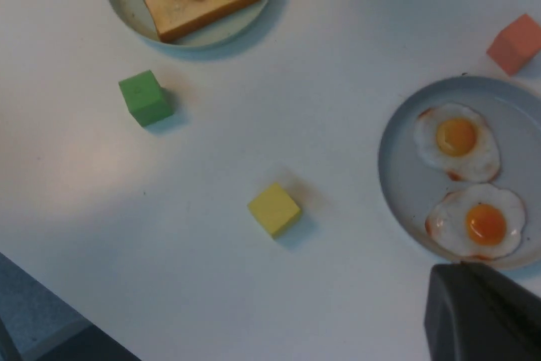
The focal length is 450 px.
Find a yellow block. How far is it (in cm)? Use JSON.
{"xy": [275, 209], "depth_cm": 40.4}
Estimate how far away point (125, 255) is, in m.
0.43
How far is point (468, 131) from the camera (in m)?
0.44
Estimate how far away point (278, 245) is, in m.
0.43
